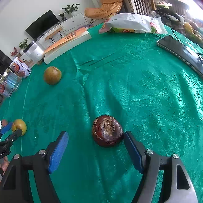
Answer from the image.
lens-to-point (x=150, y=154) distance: 6.1 centimetres.
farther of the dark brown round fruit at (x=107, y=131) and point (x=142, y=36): Point (x=142, y=36).
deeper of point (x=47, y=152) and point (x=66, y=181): Point (x=66, y=181).
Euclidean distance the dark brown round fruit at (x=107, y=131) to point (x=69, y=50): 31.8 centimetres.
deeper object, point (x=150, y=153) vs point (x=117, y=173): Point (x=117, y=173).
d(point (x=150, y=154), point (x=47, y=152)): 8.5 centimetres.
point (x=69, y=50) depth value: 30.2 centimetres.
